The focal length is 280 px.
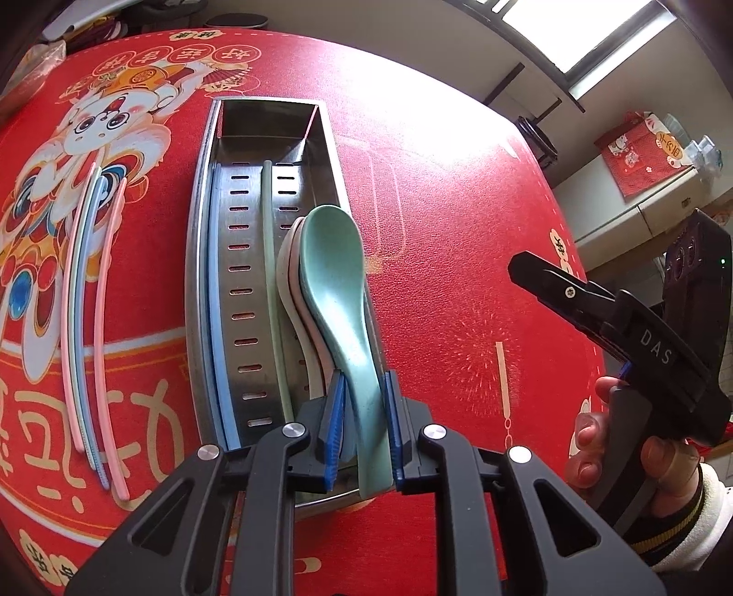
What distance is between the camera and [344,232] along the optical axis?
0.481 ft

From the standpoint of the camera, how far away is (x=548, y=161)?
0.941m

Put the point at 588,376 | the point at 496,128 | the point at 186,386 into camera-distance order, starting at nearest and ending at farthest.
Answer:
1. the point at 186,386
2. the point at 588,376
3. the point at 496,128

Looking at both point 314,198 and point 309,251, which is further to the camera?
point 314,198

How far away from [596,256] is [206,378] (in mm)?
2044

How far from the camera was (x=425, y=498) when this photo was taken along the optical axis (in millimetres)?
165

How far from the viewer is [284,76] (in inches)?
9.99

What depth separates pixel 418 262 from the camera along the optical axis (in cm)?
22.8

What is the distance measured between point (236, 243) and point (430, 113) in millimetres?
350

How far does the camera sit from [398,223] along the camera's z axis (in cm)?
23.4

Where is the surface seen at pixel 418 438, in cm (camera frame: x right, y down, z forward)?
(1.6, 3.9, 7.6)

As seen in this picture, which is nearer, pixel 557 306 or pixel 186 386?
pixel 557 306

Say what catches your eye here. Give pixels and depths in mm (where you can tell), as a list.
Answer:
- blue chopstick (216, 320): 148 mm
- green spoon (337, 274): 140 mm
- green chopstick (270, 274)
- long steel tray (197, 274): 119 mm

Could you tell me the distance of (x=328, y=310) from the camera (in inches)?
5.08

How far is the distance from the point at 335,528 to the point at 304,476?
0.398ft

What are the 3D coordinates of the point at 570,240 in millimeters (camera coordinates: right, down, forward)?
(372, -117, 402)

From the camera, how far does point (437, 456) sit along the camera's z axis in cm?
6.9

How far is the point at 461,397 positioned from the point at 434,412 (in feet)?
0.096
